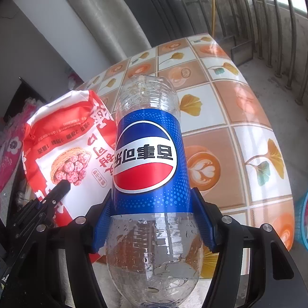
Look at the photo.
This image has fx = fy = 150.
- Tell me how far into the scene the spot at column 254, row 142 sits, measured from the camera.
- ~129 millimetres
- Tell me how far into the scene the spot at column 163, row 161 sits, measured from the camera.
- ~84 millimetres
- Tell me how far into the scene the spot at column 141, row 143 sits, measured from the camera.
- ~89 millimetres
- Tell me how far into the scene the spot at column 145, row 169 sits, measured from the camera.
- ~80 millimetres
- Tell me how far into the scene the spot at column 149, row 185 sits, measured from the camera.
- ~76 millimetres
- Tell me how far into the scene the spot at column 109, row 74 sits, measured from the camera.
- ~405 millimetres
